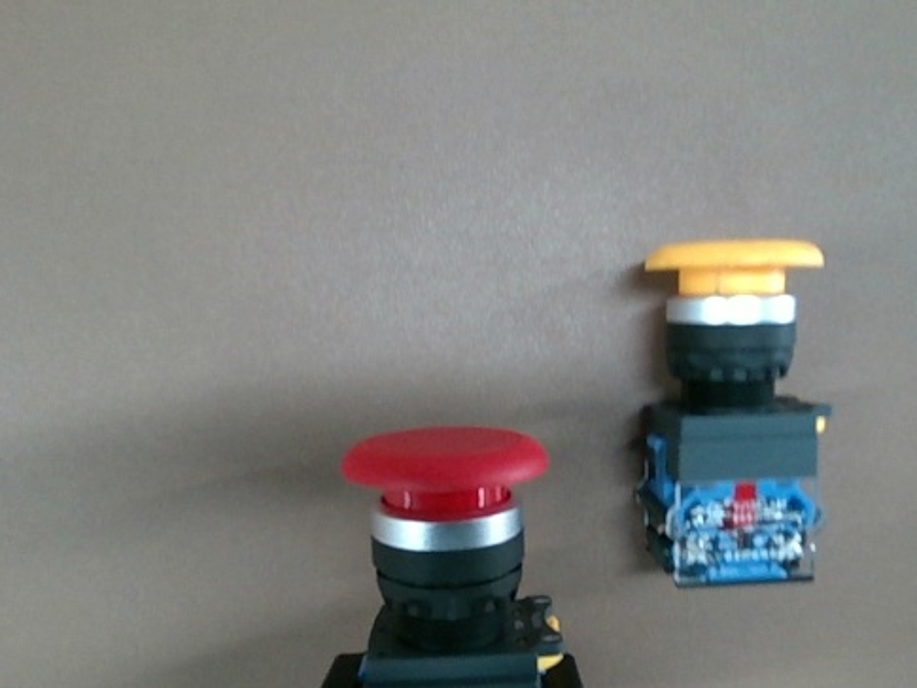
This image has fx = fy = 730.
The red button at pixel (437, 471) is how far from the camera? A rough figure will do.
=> 13 cm
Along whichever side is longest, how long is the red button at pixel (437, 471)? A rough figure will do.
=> 4 cm
